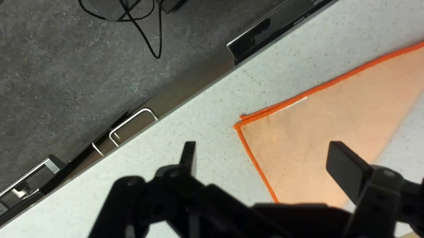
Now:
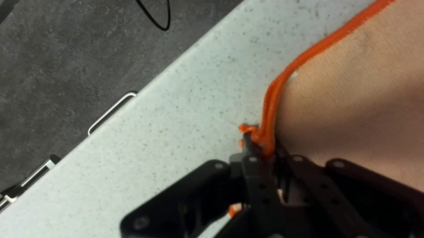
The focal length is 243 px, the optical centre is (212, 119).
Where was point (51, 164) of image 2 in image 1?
[49, 163]
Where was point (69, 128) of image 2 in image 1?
[44, 131]
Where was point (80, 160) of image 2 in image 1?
[126, 152]
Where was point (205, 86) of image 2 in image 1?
[205, 113]
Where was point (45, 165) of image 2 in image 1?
[43, 163]
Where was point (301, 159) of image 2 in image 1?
on the gripper
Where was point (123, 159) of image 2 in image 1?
[154, 151]
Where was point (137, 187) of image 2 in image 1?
hidden
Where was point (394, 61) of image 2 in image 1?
[290, 106]
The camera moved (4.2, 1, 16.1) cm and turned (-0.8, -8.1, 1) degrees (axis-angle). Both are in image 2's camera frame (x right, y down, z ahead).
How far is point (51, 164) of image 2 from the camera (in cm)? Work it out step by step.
Same point in image 1: (49, 163)
Lens distortion: small
Corrected for the turn = (49, 163) rotated by (0.8, 8.1, -1) degrees = (96, 159)
Disparity in x = 96 - 51 = 45 px
Pixels from centre = 96 - 212 = -116 px
Depth = (focal length · move right - pixels from centre · move ahead) / disparity = (243 · 4.2 - (-116) · 16.1) / 45 = (1020.6 - (-1867.6)) / 45 = 2888.2 / 45 = 64.2 cm
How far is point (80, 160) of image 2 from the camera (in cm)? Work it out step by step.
Same point in image 1: (126, 152)
Lens distortion: small
Corrected for the turn = (126, 152) rotated by (0.8, 8.1, -1) degrees = (164, 148)
Disparity in x = 164 - 80 = 84 px
Pixels from centre = 164 - 212 = -48 px
Depth = (focal length · move right - pixels from centre · move ahead) / disparity = (243 · 4.2 - (-48) · 16.1) / 84 = (1020.6 - (-772.8)) / 84 = 1793.4 / 84 = 21.4 cm
